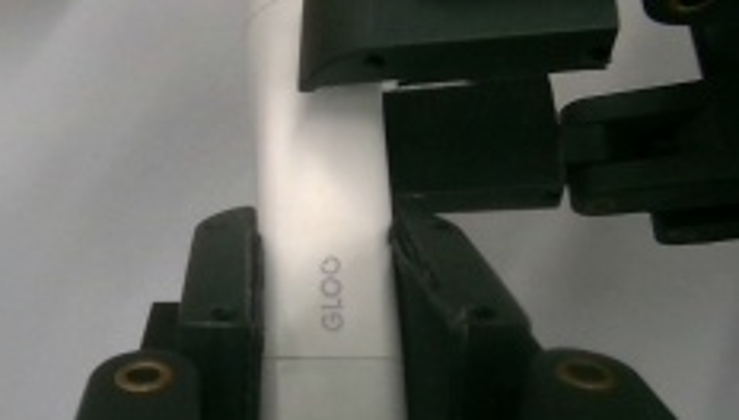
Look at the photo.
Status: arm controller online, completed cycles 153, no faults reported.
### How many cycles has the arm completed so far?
The arm has completed 153 cycles.

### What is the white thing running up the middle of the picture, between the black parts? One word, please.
Tube

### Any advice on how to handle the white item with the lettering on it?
Hold it gently but firmly by its sides so it isn't crushed or dropped.

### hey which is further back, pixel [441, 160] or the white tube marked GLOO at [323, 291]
Pixel [441, 160]

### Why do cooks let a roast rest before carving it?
So it keeps its juices

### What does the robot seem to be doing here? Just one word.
Grasping

